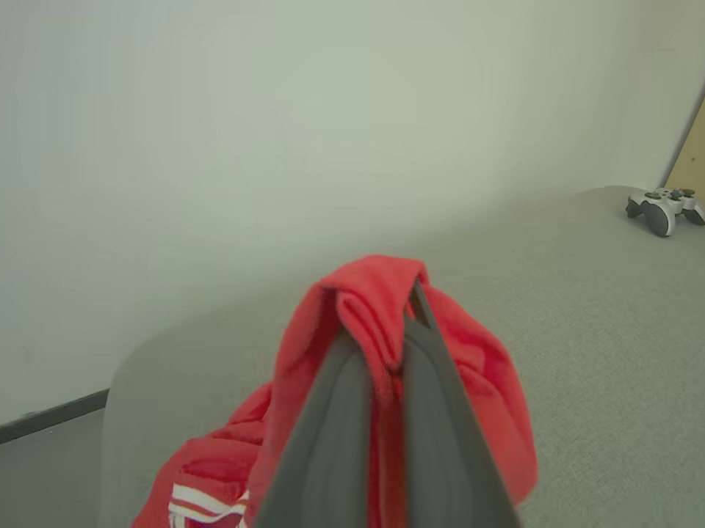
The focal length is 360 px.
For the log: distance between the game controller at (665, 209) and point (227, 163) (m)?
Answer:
0.795 metres
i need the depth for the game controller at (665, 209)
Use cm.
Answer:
63.5 centimetres
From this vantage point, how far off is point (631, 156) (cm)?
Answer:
102.8 centimetres
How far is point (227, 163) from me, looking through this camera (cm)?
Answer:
64.9 centimetres
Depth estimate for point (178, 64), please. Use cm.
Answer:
55.4 centimetres
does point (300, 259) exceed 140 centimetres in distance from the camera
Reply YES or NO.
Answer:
NO
